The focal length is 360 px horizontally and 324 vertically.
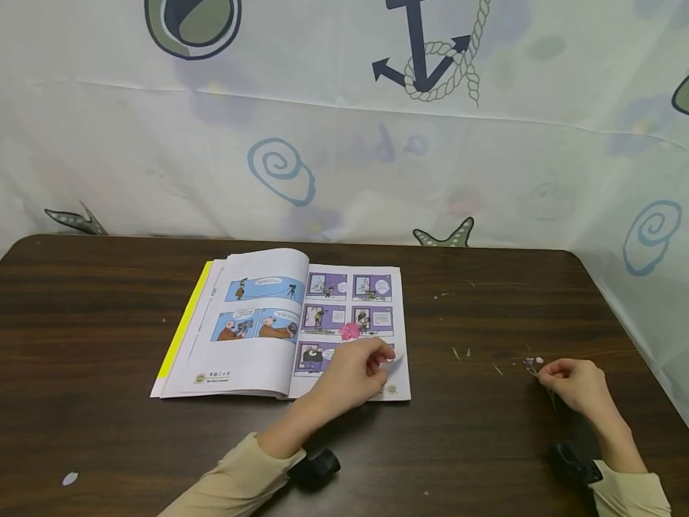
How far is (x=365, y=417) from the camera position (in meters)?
0.458

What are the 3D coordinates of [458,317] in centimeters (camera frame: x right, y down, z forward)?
(18.8, 10.7, 57.6)

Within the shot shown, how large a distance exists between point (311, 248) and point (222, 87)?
327mm

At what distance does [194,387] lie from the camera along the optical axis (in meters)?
0.450

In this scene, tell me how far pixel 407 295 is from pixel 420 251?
13.8 cm

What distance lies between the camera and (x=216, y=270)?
590 millimetres

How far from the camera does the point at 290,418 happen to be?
352 mm

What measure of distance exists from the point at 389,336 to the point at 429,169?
29.6cm

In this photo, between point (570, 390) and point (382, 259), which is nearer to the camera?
point (570, 390)

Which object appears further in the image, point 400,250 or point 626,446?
point 400,250

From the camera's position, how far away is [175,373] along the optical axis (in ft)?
1.549

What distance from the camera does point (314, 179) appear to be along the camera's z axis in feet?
1.922

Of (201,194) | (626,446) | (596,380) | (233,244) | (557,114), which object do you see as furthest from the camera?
(233,244)

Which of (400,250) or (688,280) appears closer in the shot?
(688,280)

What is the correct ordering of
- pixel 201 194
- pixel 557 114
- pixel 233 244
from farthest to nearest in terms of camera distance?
pixel 233 244, pixel 201 194, pixel 557 114

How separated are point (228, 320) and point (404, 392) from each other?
0.868 ft

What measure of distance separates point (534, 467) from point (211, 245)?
2.029 ft

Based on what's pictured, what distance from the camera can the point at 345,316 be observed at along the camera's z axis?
543 mm

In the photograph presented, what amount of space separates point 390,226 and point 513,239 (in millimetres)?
258

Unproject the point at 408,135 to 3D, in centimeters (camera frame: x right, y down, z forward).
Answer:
(9.5, -20.0, 52.0)

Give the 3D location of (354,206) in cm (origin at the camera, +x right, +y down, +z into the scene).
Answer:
(1.8, -10.1, 62.4)

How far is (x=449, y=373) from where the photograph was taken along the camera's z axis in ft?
1.649

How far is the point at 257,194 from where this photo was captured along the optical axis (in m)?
0.609
